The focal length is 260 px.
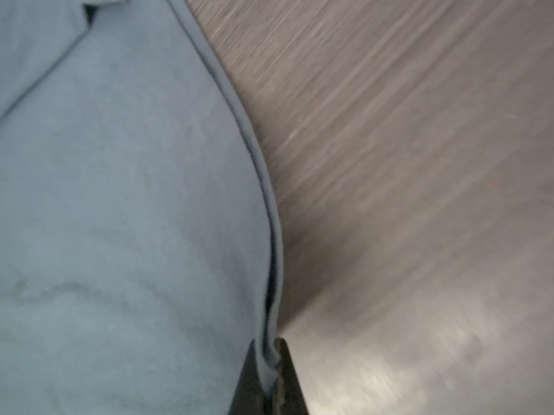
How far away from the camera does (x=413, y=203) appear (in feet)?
0.37

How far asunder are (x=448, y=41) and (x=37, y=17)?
9.36 inches

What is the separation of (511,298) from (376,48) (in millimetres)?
113

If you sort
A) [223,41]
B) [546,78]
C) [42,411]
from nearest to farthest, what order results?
1. [546,78]
2. [223,41]
3. [42,411]

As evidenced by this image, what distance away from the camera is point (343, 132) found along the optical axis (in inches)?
4.79

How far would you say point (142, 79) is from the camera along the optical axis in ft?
0.48

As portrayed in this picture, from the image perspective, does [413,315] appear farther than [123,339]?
No

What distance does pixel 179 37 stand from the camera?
0.14 metres

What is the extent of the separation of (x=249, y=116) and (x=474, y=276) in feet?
0.40

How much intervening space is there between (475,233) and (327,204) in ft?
0.20

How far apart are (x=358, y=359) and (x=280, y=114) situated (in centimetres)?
11.6

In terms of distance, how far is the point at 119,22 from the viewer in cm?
14.9

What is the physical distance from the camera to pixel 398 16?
4.54 inches

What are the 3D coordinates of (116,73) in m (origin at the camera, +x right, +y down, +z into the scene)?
(-0.096, -0.075, 0.149)

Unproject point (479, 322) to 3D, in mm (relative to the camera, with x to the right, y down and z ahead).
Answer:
(83, 44, 107)

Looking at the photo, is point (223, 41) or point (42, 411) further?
point (42, 411)

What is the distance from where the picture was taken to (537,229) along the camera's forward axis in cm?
10.2

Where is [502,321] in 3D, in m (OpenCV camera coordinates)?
(0.090, 0.042, 0.105)

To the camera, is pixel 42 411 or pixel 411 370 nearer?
pixel 411 370

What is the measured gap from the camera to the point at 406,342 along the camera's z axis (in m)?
0.11

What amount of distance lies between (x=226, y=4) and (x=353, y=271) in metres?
0.15

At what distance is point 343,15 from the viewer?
0.400 ft

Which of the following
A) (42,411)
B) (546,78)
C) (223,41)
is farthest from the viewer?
(42,411)
